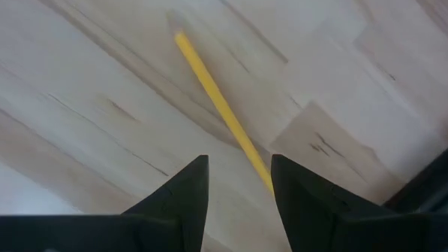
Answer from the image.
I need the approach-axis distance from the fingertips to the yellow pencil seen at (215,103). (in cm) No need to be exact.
6

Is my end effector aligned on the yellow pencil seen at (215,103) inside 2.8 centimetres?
yes

